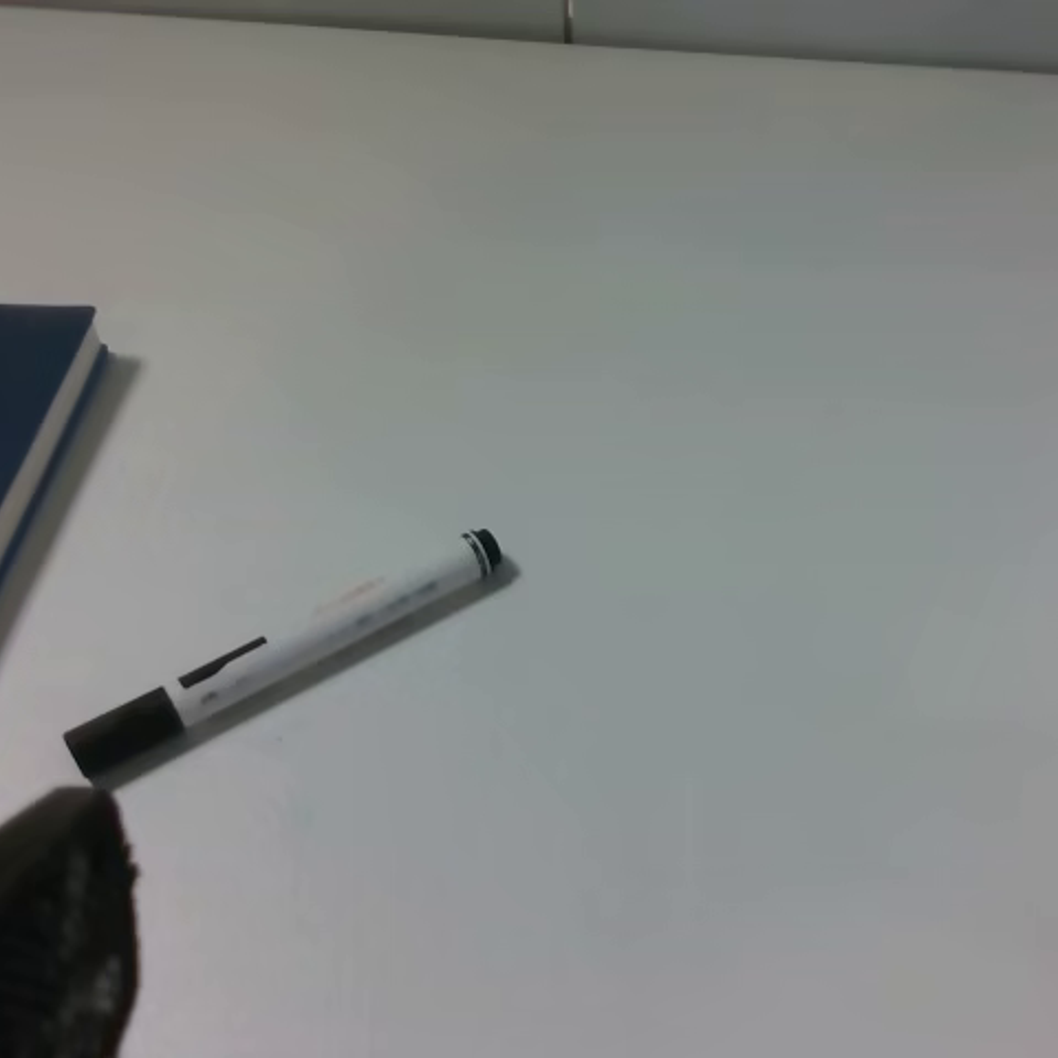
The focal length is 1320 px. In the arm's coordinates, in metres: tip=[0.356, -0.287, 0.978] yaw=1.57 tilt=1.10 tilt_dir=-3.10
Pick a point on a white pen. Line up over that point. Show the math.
White pen: pixel (294, 649)
Spot straight below the gripper: below the picture
Offset right in the picture ≈ -0.113 m
Offset up in the picture ≈ 0.188 m
Picture right, in the arm's axes = (cos(yaw), sin(yaw)) = (cos(1.57), sin(1.57)) = (0.001, 1.000)
Picture up, in the arm's axes = (-sin(yaw), cos(yaw)) = (-1.000, 0.001)
Move = offset right * picture right + offset up * picture up = -0.113 * (0.001, 1.000) + 0.188 * (-1.000, 0.001) = (-0.188, -0.113) m
Target = tip + move = (0.356, -0.287) + (-0.188, -0.113) = (0.168, -0.400) m
Distance to move = sqrt((-0.188)^2 + (-0.113)^2) = 0.219 m
Already lined up (within 0.02 m)? 0.219 >= 0.02, so no
